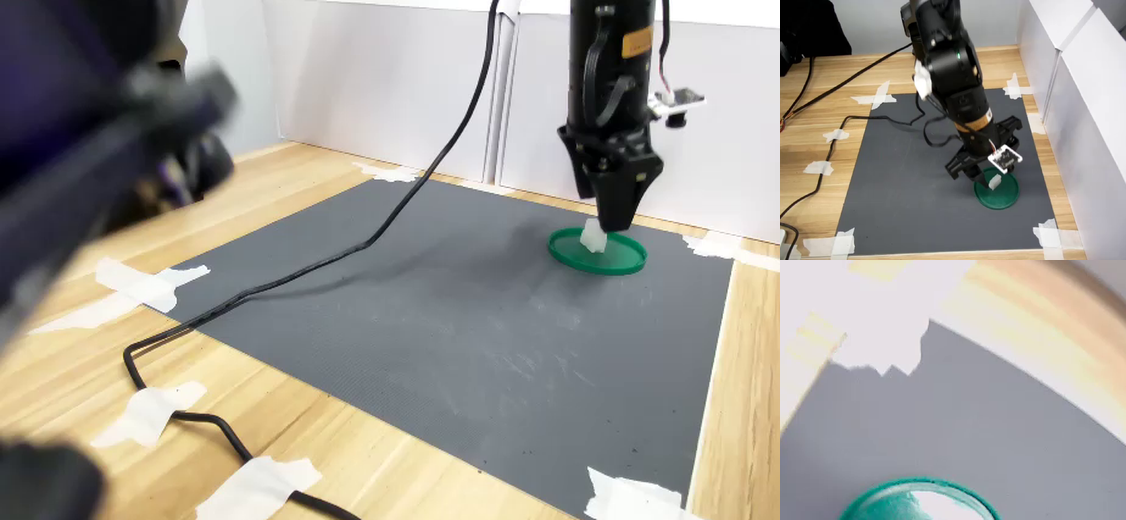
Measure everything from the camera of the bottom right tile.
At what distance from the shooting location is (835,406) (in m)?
0.155

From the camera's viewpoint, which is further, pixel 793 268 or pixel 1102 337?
pixel 1102 337

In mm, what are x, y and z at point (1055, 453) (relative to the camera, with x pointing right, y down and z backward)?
(52, 30, -149)

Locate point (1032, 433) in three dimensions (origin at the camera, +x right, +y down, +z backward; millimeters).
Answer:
(39, 20, -151)

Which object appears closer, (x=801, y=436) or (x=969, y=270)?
(x=801, y=436)

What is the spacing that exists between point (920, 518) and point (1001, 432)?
0.055 metres

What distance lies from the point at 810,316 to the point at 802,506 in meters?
0.108

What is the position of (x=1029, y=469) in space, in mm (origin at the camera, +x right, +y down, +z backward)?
(38, 37, -146)

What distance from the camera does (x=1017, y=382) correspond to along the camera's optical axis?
0.521 feet

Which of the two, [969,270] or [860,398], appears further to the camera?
[969,270]

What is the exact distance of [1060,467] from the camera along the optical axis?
0.480 feet

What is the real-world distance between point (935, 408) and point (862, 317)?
2.54 inches

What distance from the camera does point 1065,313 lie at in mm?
172

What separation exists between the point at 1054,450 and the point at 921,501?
6.9 centimetres

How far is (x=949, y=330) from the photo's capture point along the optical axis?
167 mm

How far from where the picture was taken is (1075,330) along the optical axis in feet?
0.555

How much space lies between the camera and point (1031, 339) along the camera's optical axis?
166 millimetres

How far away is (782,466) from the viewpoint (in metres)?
0.145

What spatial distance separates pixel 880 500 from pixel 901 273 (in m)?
0.126

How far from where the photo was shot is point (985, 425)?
152 millimetres

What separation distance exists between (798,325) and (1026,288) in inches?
5.37
